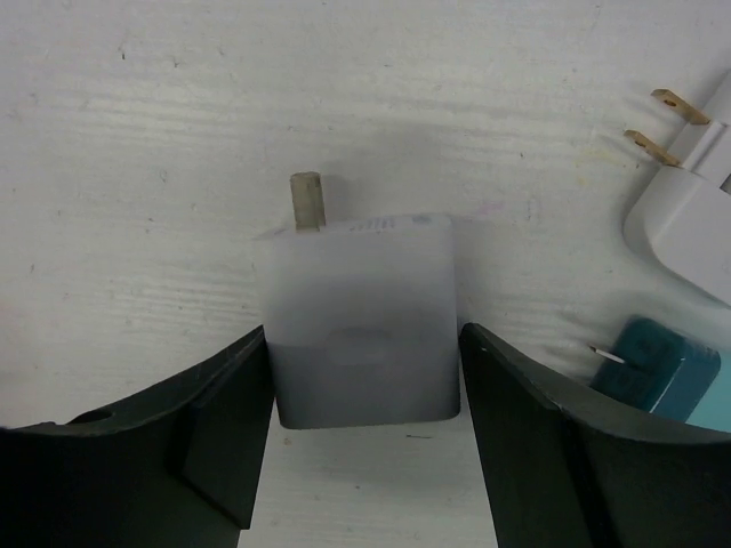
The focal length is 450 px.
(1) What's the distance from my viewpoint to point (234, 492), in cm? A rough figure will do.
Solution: About 10 cm.
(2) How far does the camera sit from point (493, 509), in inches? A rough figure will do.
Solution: About 4 in.
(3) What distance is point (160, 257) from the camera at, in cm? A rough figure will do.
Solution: About 15 cm.
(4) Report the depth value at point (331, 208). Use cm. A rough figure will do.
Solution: About 14 cm.
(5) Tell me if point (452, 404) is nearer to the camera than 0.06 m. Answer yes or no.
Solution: No.
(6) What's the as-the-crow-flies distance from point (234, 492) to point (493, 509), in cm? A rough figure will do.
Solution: About 6 cm.
